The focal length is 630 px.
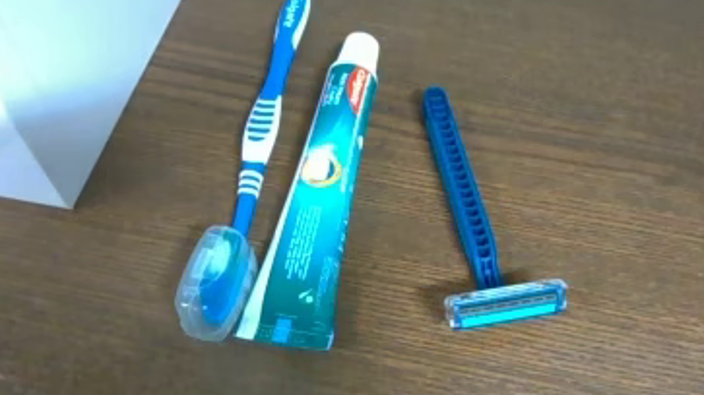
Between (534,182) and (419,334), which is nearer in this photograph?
(419,334)

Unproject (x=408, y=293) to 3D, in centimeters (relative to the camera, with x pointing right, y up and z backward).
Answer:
(2.1, -3.6, -23.5)

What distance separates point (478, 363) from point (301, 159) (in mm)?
103

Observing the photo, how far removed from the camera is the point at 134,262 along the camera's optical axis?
9.45 inches

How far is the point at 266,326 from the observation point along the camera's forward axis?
0.717ft

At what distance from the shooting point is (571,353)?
222mm

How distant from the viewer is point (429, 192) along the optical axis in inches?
10.27

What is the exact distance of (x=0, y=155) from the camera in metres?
0.228

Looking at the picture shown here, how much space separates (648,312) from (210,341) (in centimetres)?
16.2

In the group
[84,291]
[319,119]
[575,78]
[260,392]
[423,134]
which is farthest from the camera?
[575,78]

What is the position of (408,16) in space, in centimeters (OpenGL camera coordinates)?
(2.9, 9.2, -32.4)

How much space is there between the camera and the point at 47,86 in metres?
0.223

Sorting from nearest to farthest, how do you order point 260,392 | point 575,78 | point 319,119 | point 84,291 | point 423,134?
point 260,392, point 84,291, point 319,119, point 423,134, point 575,78

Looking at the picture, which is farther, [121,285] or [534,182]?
[534,182]

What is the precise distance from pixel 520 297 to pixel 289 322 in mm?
81

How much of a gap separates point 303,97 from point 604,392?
0.176 meters

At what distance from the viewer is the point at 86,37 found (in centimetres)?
24.0

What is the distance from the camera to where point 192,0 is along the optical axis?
326 millimetres

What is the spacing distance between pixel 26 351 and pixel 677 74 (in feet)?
1.010

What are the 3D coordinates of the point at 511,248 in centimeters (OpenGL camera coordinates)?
(6.3, -2.0, -24.6)

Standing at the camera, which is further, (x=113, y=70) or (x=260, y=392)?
(x=113, y=70)

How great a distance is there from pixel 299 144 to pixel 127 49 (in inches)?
3.28

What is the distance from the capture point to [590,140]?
0.279 metres
